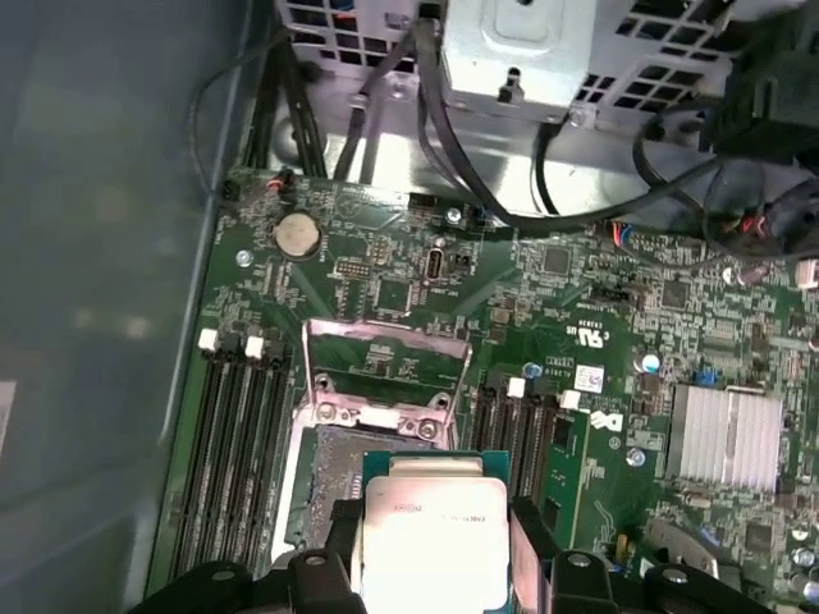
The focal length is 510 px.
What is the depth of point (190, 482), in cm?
22.8
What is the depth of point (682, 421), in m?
0.226
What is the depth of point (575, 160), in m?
0.260
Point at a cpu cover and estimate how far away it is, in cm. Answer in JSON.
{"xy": [384, 335], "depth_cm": 23.7}
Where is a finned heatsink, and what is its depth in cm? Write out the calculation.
Location: (723, 436)
Edges: (671, 431), (779, 445)
Apparent span = √((779 - 671)² + (445 - 431)²) = 109 px
Physical span ≈ 4.7 cm
Depth = focal length × physical span / apparent span = 510 × 4.7 / 109 = 22.0 cm
